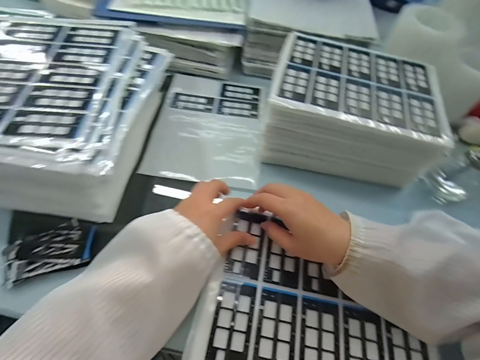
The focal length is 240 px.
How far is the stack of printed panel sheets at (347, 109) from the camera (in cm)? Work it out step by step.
Opposite edges: (268, 99), (452, 135)
Physical size ≈ 35.0 cm
Size in pixels = √((452 - 268)² + (135 - 99)²) = 187 px
Distance = focal length · physical size / size in pixels = 240 · 35.0 / 187 = 44.9 cm
